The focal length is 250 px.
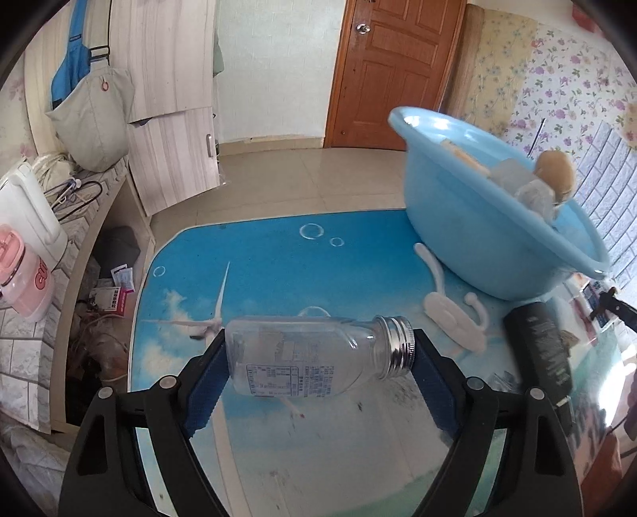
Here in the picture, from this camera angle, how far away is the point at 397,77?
1200 mm

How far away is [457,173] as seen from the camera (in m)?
0.106

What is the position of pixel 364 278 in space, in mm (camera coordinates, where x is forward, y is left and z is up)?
(171, -31, -9)

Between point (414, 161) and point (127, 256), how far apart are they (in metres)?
0.892

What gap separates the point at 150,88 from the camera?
43.0 cm

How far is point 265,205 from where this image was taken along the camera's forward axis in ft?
3.471

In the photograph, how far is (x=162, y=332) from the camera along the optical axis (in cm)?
12.7

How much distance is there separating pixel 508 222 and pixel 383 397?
4.70 inches

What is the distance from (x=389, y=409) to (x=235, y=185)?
4.016 feet

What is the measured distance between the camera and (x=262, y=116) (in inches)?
48.60

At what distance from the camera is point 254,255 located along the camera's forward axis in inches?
6.89

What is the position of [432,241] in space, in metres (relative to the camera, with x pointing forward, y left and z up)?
(0.177, -0.088, 0.020)

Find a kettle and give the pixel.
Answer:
(28,215)

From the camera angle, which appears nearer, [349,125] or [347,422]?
[347,422]

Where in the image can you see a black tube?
(546,350)

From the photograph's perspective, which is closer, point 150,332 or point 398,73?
point 150,332

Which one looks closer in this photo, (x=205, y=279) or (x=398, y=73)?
(x=205, y=279)

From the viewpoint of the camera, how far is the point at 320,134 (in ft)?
4.741

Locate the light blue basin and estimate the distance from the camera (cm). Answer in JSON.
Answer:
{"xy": [458, 239], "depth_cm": 15.0}

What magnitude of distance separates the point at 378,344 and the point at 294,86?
1.508 meters

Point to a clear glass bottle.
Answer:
[299, 354]
